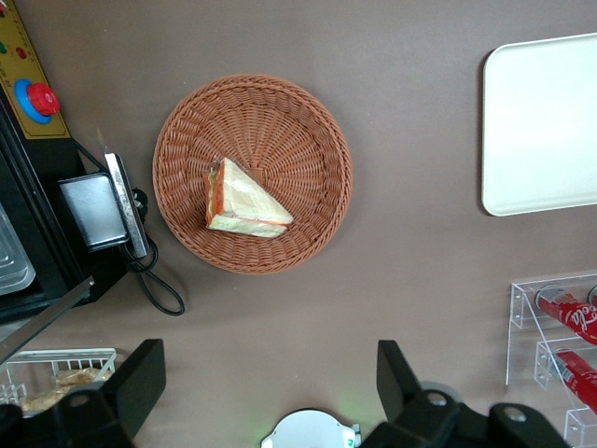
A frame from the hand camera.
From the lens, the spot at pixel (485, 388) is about 71.0 centimeters away.
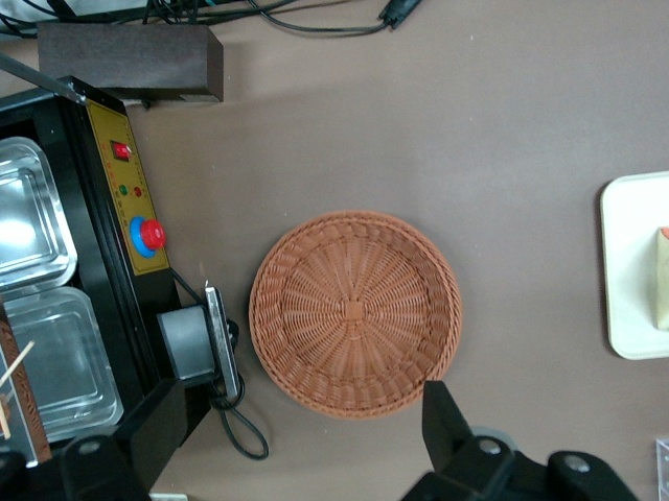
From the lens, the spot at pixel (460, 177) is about 58.7 centimeters away.
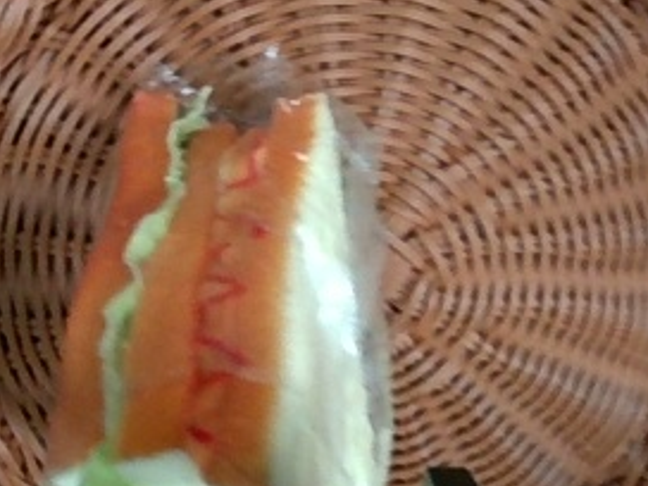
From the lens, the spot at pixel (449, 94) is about 25.8 centimeters away.
